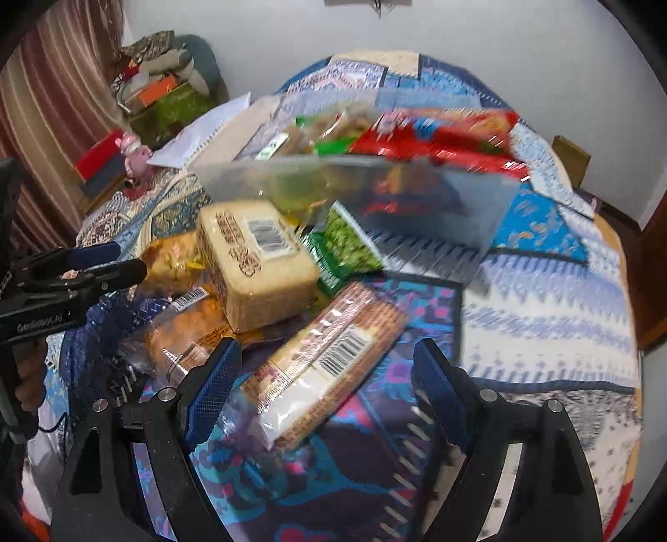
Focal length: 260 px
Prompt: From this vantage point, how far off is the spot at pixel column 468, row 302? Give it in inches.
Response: Relative to the camera, the spot at pixel column 468, row 302 sits at a depth of 6.1 in.

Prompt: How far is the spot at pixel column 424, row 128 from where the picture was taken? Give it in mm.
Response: The distance from the camera to the spot at pixel column 424, row 128 is 104 mm.

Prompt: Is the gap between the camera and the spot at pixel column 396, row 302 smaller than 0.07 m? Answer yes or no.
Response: no

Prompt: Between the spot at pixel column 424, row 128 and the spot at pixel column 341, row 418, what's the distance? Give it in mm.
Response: Taking depth into account, the spot at pixel column 424, row 128 and the spot at pixel column 341, row 418 are 155 mm apart.

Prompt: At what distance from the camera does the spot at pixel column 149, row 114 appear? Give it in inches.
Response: The distance from the camera to the spot at pixel column 149, row 114 is 39.0 in.

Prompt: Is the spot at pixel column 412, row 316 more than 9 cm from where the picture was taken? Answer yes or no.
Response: yes

